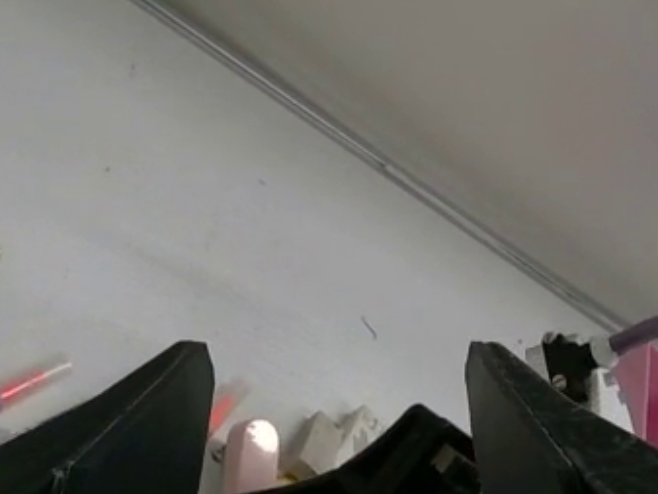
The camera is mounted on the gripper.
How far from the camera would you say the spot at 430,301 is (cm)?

59.4 centimeters

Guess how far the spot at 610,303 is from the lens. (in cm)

81.3 centimeters

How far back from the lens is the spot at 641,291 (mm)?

796 millimeters

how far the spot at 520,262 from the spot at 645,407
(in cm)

19.5 centimeters

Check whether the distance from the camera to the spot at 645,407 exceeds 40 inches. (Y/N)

N

